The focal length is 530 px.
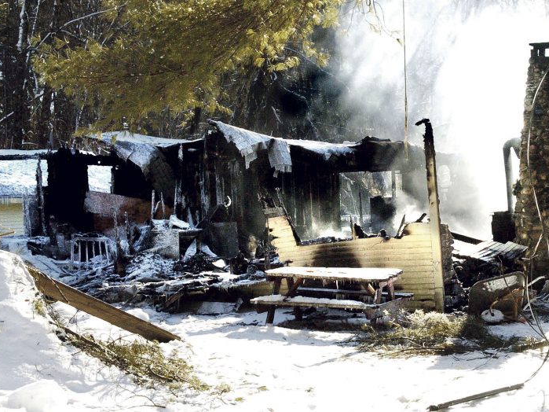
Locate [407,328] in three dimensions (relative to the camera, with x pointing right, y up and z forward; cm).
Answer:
(212, -195, 842)

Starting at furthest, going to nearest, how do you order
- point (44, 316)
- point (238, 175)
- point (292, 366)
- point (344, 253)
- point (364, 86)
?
point (364, 86) → point (238, 175) → point (344, 253) → point (292, 366) → point (44, 316)

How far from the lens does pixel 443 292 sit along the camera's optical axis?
9.73 metres

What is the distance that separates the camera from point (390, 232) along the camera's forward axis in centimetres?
2261

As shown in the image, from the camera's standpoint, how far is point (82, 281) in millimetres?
13951

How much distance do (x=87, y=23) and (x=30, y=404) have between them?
2800 cm

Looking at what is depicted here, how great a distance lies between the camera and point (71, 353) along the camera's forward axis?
17.3 ft

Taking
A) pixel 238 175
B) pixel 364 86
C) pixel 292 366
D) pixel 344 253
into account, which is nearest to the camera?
pixel 292 366

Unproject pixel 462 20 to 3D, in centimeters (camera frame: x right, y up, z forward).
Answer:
(1679, 1655, 4680)

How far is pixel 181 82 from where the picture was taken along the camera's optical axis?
992 centimetres

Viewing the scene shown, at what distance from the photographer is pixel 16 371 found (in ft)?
15.5

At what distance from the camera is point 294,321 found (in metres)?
9.97

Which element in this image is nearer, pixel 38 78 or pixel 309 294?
pixel 309 294

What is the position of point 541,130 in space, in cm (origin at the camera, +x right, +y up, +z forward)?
(570, 160, 1116)

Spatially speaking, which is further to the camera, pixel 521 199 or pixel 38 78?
pixel 38 78

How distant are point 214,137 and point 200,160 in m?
1.18

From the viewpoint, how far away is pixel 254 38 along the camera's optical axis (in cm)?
906

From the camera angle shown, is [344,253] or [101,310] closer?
[101,310]

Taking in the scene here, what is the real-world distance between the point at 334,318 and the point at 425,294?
1.78 metres

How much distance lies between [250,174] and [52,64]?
867 centimetres

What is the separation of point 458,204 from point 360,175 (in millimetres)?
9618

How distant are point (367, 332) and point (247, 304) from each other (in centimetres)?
366

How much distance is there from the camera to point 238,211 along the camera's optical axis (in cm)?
1821
